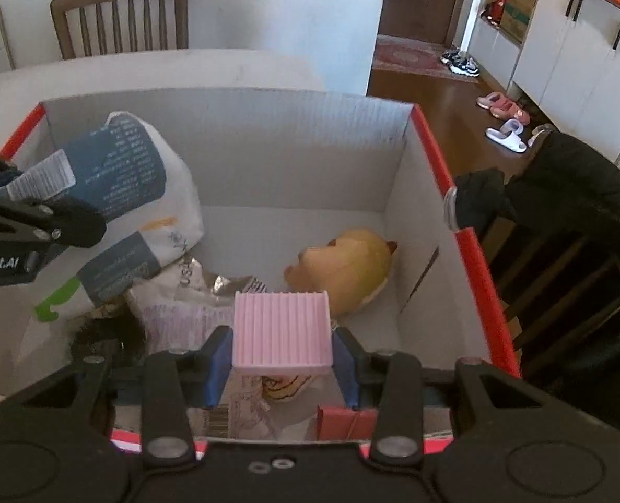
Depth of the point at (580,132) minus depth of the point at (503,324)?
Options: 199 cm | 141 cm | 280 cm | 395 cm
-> 141 cm
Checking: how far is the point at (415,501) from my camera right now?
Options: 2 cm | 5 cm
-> 5 cm
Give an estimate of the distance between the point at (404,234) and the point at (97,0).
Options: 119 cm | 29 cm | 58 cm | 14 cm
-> 119 cm
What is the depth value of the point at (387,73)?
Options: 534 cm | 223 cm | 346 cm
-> 223 cm
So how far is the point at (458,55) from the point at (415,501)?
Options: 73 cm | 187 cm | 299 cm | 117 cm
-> 299 cm
